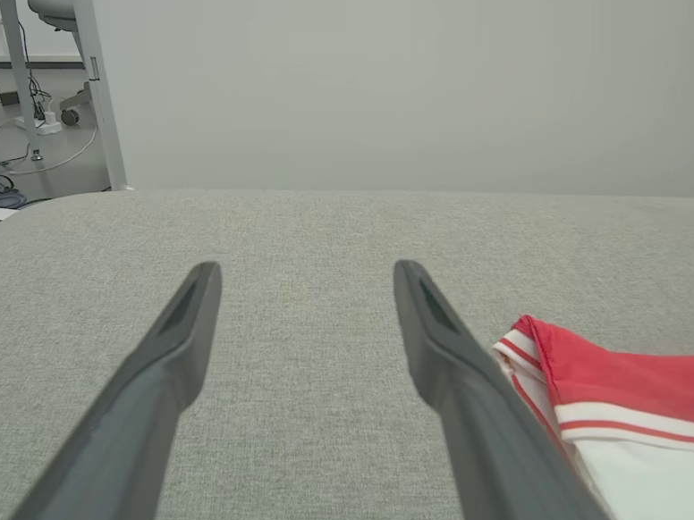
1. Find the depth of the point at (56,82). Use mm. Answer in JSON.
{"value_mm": 2231}
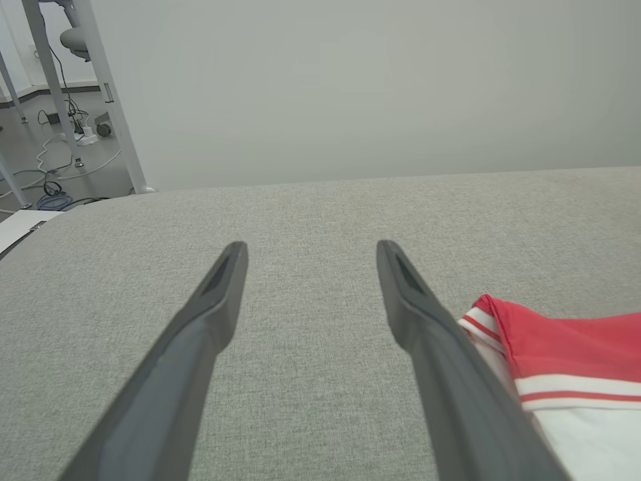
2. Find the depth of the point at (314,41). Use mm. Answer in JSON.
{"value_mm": 543}
